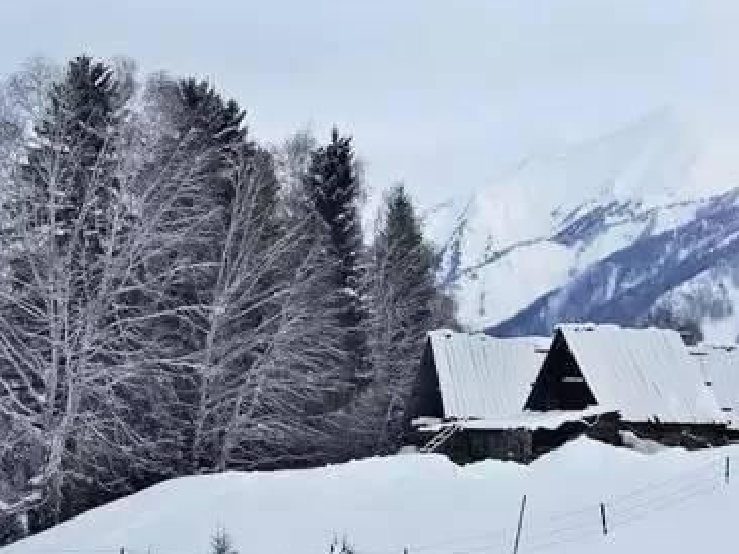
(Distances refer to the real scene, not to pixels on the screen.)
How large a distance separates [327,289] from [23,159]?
1427 cm

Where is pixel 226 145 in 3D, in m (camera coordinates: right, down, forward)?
(-4.52, -4.16, 46.22)

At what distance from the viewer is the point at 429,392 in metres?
51.2

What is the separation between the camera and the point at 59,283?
36.7m

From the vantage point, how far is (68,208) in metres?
38.8

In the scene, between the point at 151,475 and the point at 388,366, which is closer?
the point at 151,475

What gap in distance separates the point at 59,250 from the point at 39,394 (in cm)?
407

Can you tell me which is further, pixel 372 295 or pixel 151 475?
pixel 372 295

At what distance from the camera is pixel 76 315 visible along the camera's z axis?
3813cm

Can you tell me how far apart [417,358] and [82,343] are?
2215cm

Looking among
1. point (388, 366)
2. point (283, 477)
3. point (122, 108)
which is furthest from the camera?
point (388, 366)

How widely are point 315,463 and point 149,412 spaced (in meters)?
6.77

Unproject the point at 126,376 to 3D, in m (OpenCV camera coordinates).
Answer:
(-6.09, 2.50, 36.61)

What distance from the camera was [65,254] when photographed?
37.4 metres

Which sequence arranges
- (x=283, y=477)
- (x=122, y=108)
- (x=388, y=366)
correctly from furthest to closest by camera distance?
1. (x=388, y=366)
2. (x=122, y=108)
3. (x=283, y=477)

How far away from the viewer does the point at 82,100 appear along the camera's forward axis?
41.8m

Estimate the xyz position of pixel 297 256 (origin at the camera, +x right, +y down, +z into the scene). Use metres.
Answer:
(-2.32, -0.65, 47.12)

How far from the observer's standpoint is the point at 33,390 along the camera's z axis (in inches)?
1430

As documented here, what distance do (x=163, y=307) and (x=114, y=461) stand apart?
4.97 m

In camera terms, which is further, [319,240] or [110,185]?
[319,240]

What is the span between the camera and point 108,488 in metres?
38.6

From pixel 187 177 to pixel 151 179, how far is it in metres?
1.23

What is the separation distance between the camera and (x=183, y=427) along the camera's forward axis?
41.1 m
